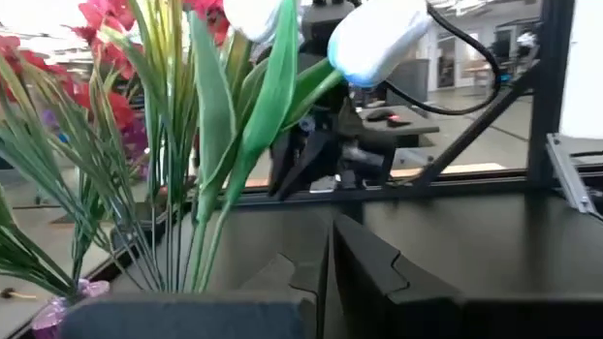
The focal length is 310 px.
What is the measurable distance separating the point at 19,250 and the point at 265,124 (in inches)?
9.84

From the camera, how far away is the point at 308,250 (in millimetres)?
76

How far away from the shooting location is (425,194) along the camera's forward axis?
0.621m

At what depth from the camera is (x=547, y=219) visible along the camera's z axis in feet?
1.591

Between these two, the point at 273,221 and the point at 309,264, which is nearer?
the point at 309,264

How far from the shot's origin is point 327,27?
12.61 inches

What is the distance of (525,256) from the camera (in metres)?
0.405

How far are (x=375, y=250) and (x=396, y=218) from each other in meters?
0.499

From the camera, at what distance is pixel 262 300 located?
34 mm

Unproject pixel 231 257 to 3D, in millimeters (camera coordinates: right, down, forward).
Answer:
(-108, 135, 482)

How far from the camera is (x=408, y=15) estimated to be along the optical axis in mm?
141

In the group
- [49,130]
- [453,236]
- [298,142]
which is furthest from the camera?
[453,236]

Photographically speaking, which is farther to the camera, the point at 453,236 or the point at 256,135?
the point at 453,236

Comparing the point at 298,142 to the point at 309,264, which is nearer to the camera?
the point at 309,264

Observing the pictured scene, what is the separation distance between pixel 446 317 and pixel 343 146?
0.937ft

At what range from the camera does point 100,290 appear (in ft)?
1.044

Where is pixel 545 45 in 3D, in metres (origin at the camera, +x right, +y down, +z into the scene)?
(0.411, -0.210, 0.524)

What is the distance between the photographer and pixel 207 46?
14.3 centimetres

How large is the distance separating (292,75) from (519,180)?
24.39 inches

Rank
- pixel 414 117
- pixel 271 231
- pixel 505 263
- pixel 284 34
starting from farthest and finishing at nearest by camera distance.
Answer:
pixel 414 117 → pixel 271 231 → pixel 505 263 → pixel 284 34

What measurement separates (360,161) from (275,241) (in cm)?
25.2

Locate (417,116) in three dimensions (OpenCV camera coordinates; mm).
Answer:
(407, -185, 1100)

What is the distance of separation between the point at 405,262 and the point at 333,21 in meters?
0.302
